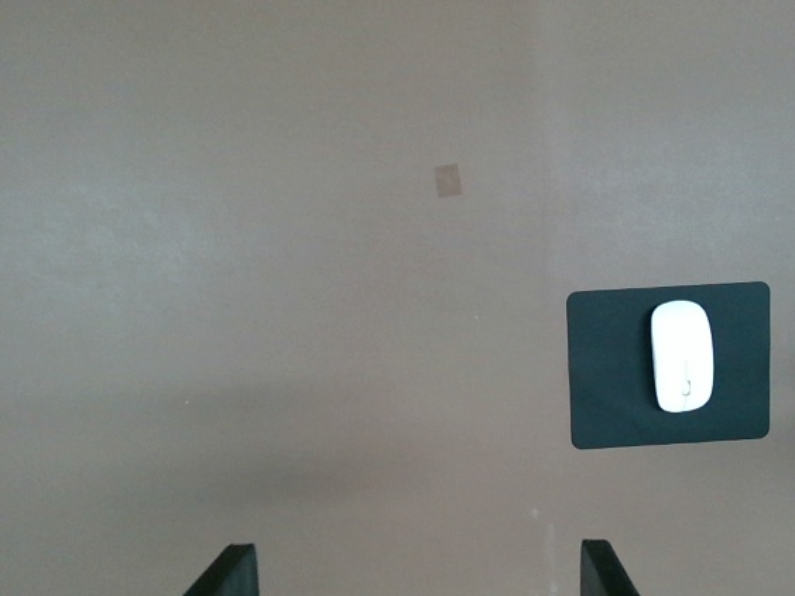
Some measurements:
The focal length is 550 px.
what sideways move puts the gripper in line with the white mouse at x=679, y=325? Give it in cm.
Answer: right 22.9 centimeters
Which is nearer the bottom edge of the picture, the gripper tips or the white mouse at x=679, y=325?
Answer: the gripper tips
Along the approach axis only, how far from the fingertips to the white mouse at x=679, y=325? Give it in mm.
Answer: 377 millimeters
